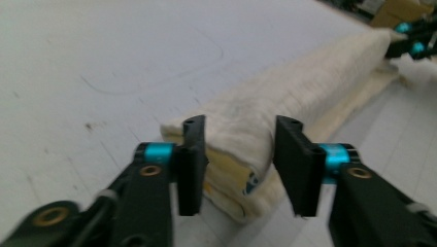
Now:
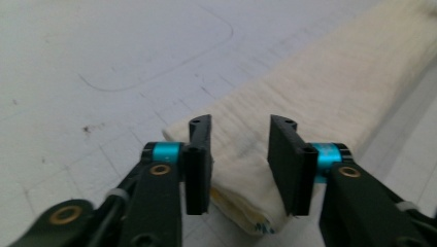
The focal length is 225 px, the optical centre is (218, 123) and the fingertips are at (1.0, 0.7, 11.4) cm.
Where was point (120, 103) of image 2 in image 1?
[120, 105]
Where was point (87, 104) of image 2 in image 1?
[89, 103]
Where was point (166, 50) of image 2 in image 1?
[163, 63]
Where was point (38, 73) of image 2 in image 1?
[40, 70]
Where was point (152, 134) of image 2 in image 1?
[150, 135]
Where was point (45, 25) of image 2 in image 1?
[47, 26]
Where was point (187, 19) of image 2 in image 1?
[182, 37]
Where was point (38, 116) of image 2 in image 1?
[40, 110]
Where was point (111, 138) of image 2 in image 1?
[112, 136]
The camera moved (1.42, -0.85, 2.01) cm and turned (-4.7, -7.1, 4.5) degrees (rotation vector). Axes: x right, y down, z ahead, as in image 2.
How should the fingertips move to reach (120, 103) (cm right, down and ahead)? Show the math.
Match in image 1: (120, 105)
Lens distortion: small
Without the rotation = (120, 105) rotated by (4.7, 7.1, -4.5) degrees = (149, 94)
Shift in x = 149 - 120 = 29 px
Pixels from centre = 149 - 218 = -69 px
Depth = (focal length * move right - pixels from centre * move ahead) / shift = (225 * 1.42 - (-69) * 2.01) / 29 = (319.5 - (-138.69)) / 29 = 458.19 / 29 = 15.8 cm
Right of the camera = (x - centre x) * depth / focal length = (120 - 218) * 15.8 / 225 = -6.9 cm
Down from the camera = (y - centre y) * depth / focal length = (103 - 123) * 15.8 / 225 = -1.4 cm
From the fingertips = (right, down, depth) - fingertips = (-6.9, -1.4, 15.8) - (1.0, 0.7, 11.4) = (-7.9, -2.1, 4.4) cm
Would the fingertips close on that exact spot? no
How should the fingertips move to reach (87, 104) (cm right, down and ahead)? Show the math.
Match in image 1: (89, 103)
Lens distortion: small
Without the rotation = (89, 103) rotated by (4.7, 7.1, -4.5) degrees = (121, 95)
Shift in x = 121 - 87 = 34 px
Pixels from centre = 121 - 218 = -97 px
Depth = (focal length * move right - pixels from centre * move ahead) / shift = (225 * 1.42 - (-97) * 2.01) / 34 = (319.5 - (-194.97)) / 34 = 514.47 / 34 = 15.1 cm
Right of the camera = (x - centre x) * depth / focal length = (87 - 218) * 15.1 / 225 = -8.8 cm
Down from the camera = (y - centre y) * depth / focal length = (104 - 123) * 15.1 / 225 = -1.3 cm
From the fingertips = (right, down, depth) - fingertips = (-8.8, -1.3, 15.1) - (1.0, 0.7, 11.4) = (-9.8, -2.0, 3.7) cm
Would the fingertips close on that exact spot? no
